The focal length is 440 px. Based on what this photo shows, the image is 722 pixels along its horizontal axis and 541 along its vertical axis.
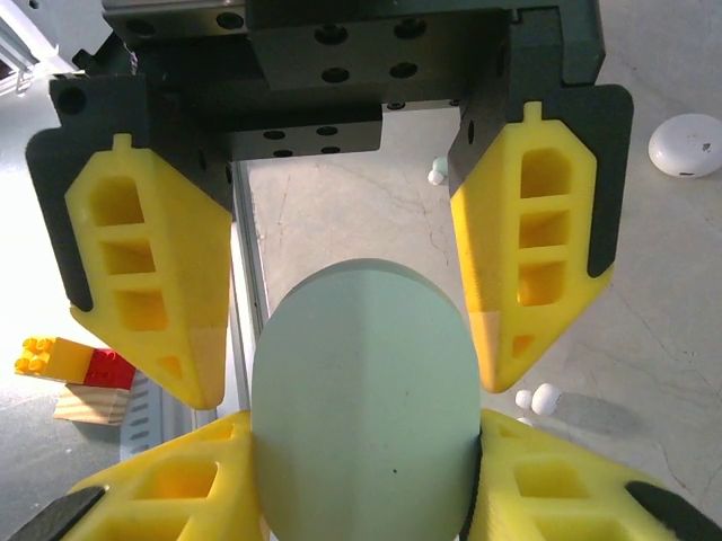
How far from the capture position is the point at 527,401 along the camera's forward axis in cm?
28.5

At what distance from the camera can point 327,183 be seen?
41.1cm

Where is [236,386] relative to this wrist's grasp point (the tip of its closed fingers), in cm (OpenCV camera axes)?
(-9.6, 5.6, 25.9)

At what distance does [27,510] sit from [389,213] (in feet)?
1.268

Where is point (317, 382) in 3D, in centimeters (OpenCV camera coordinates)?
(-0.6, 1.9, 7.5)

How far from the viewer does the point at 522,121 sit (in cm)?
8.8

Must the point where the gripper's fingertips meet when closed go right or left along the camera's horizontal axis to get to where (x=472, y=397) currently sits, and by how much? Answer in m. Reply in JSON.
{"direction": "right", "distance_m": 0.018}

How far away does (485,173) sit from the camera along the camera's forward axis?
0.103 meters

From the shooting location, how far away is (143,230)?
9.1cm

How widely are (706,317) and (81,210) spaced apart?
1.132 feet

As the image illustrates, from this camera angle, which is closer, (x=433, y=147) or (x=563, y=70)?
(x=563, y=70)

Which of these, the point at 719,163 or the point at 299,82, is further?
the point at 719,163

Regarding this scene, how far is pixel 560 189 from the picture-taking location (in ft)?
0.306

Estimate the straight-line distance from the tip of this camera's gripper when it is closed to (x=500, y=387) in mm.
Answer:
35

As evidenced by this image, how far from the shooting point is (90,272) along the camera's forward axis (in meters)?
0.093

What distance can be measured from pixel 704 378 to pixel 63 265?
33.6 cm

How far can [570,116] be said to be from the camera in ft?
0.287

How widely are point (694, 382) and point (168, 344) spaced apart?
31.0cm

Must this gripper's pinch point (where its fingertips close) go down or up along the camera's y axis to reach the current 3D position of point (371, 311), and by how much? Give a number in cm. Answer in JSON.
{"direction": "up", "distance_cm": 2.8}

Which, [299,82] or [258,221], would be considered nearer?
[299,82]

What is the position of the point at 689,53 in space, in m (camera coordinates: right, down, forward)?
(0.274, -0.179, 0.361)

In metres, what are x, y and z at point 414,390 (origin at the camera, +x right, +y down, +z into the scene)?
(0.010, 0.020, 0.074)

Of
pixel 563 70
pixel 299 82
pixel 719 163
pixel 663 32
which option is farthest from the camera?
pixel 663 32

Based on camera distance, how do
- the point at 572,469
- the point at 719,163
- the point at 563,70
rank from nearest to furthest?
1. the point at 572,469
2. the point at 563,70
3. the point at 719,163

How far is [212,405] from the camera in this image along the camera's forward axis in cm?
10.6

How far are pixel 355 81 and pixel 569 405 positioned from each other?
0.261 meters

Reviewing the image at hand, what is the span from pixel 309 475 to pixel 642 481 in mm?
50
